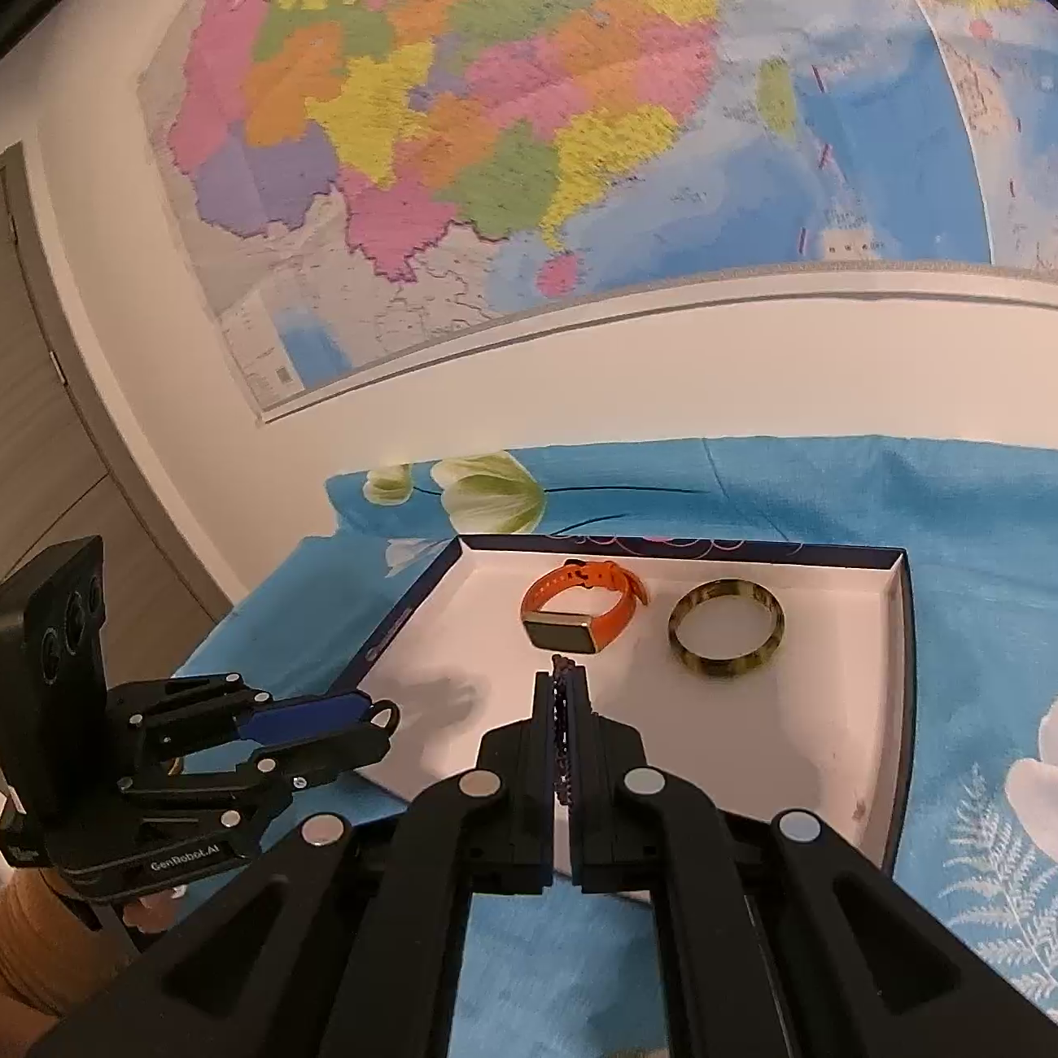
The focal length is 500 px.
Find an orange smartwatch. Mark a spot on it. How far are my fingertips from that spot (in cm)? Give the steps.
Where the fingertips would meet: at (558, 700), depth ≈ 12.9 cm
Orange smartwatch: at (567, 633), depth ≈ 26.6 cm
Forward = object depth - fingertip depth = 26.6 - 12.9 = 13.7 cm
Right of the fingertips ≈ 0.6 cm
Down from the fingertips ≈ 0.1 cm
Total distance = sqrt(forward^2 + right^2 + down^2) = sqrt(13.7^2 + 0.6^2 + 0.1^2) = 13.7 cm
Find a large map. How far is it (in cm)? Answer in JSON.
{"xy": [386, 177], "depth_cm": 28.3}
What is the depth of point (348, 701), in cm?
19.5
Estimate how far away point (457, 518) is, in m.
0.47
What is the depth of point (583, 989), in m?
0.14
